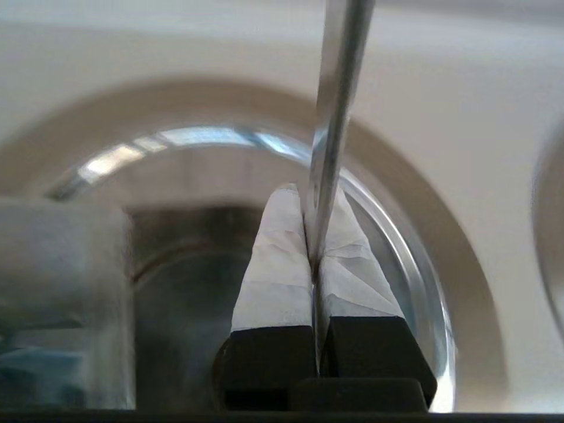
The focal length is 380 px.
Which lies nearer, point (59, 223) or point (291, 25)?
point (59, 223)

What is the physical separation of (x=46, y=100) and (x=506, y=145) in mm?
305

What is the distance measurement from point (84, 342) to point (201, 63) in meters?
0.186

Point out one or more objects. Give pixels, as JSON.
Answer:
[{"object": "thin hooked handle", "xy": [337, 89]}]

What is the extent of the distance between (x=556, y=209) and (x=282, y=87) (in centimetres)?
20.1

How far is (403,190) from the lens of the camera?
9.44 inches

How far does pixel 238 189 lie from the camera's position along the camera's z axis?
227 mm

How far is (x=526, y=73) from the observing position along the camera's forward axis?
0.301m

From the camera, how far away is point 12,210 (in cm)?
18.9

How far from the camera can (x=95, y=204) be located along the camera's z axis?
0.207 m

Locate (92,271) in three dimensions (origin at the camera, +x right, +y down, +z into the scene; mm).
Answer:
(-96, 30, 189)

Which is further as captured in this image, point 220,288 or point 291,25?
point 291,25

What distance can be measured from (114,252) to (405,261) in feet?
0.527

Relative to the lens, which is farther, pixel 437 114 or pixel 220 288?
pixel 437 114

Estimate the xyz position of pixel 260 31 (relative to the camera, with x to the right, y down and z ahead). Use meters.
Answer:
(-0.016, -0.129, 0.275)

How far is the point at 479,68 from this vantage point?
29.4cm

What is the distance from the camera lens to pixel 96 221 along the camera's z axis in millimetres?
201

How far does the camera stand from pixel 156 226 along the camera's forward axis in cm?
21.1
